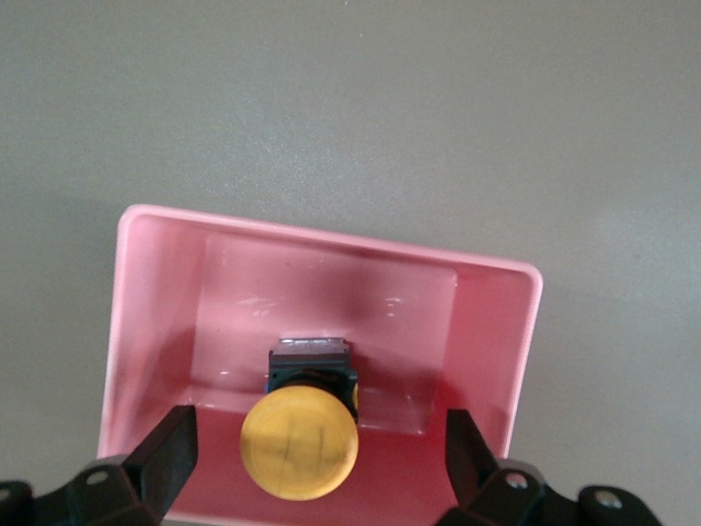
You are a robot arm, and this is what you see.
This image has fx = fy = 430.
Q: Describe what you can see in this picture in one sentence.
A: A pink rectangular bin sits on a grey surface with a yellow-topped push button inside it, and two black gripper fingers reach in from the bottom corners.
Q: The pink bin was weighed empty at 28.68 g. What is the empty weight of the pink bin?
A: 28.68 g
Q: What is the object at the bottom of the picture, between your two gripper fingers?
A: A yellow push button
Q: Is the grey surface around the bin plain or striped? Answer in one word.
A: Plain
